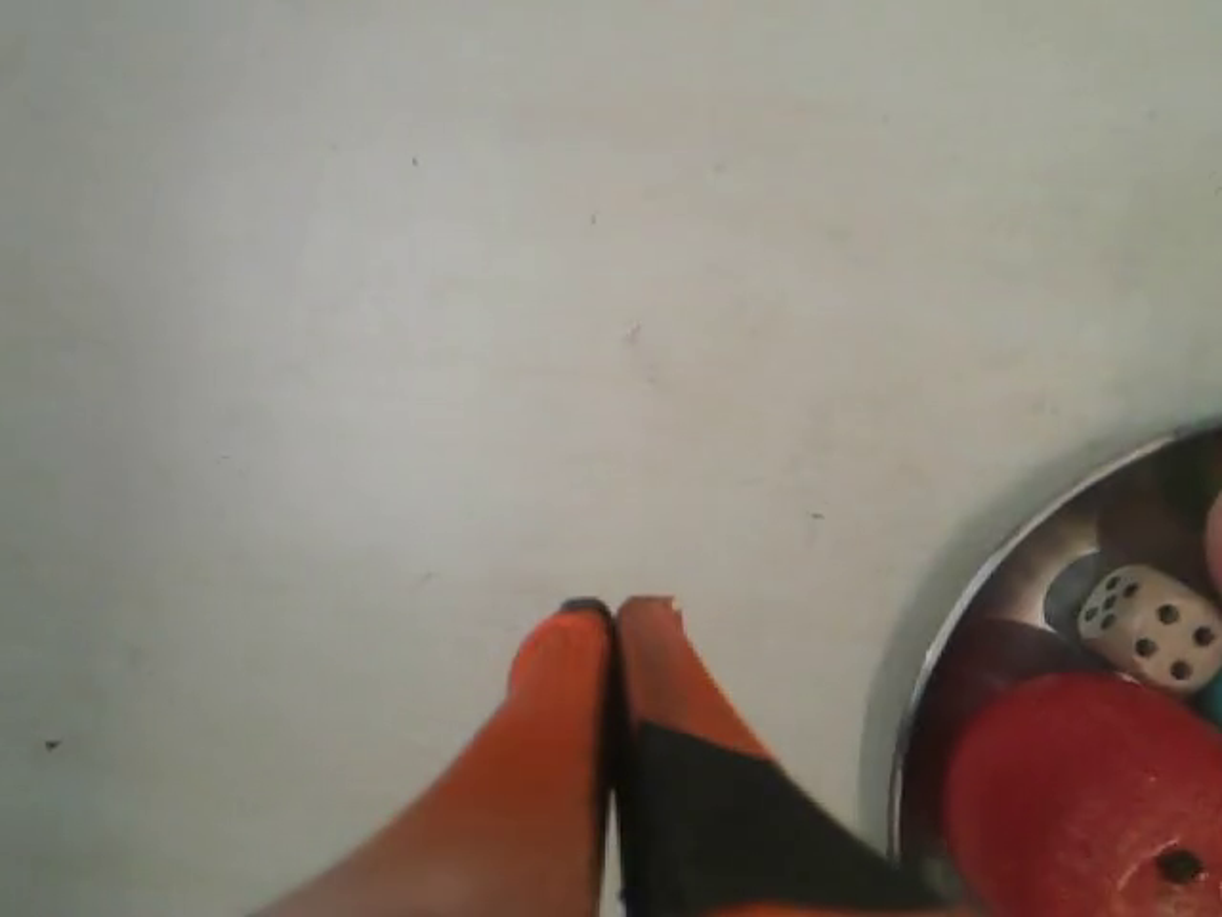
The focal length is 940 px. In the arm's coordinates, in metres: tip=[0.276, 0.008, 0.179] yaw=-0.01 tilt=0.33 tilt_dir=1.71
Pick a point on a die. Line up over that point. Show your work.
Die: at (1150, 625)
Spot straight below the gripper: (641, 494)
Offset right in the image ≈ 0.146 m
Offset up in the image ≈ -0.033 m
Image right, in the arm's axes = (cos(yaw), sin(yaw)) = (cos(-0.01), sin(-0.01)) = (1.000, -0.010)
Image up, in the arm's axes = (-sin(yaw), cos(yaw)) = (0.010, 1.000)
Move = offset right × image right + offset up × image up = 0.146 × (1.000, -0.010) + (-0.033) × (0.010, 1.000) = (0.146, -0.034) m
Goal = tip + move = (0.276, 0.008) + (0.146, -0.034) = (0.422, -0.026) m
Length of the move = √(0.146² + (-0.034)²) = 0.150 m
Lined up already (within 0.02 m)? 0.150 ≥ 0.02, so no
